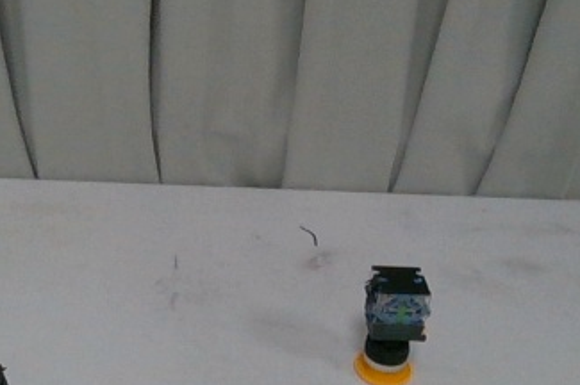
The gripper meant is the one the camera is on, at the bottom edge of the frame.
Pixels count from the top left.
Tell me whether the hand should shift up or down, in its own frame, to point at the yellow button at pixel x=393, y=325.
Down

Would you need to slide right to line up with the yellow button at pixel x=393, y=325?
Yes

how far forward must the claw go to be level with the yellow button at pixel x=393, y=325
28.0 centimetres

